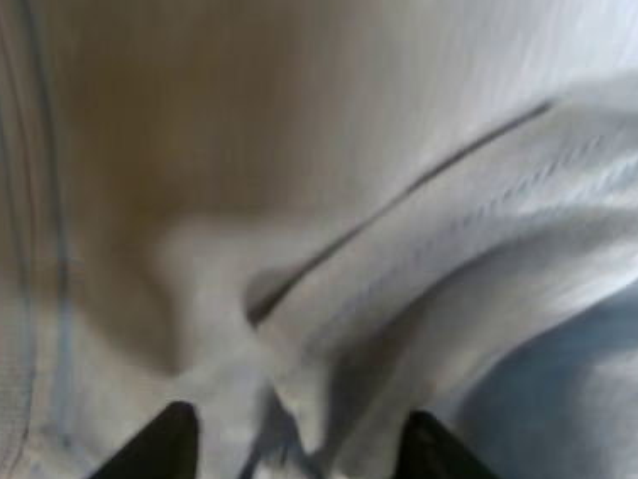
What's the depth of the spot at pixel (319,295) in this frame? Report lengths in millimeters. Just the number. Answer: 116
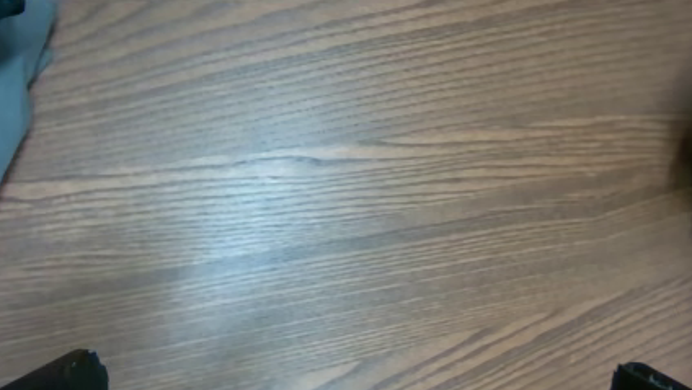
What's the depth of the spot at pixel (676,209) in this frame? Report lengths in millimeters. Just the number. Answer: 507
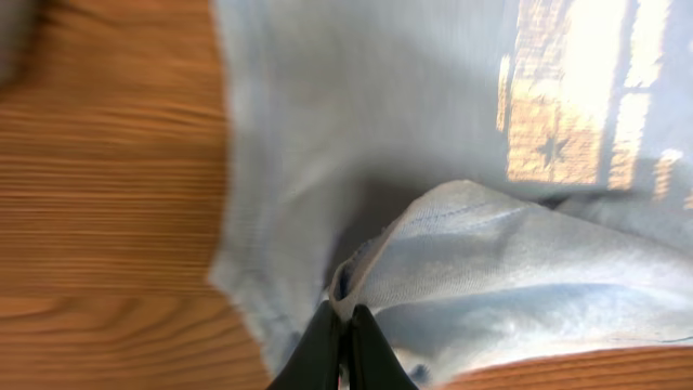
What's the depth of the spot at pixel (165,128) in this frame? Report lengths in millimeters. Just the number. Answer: 175
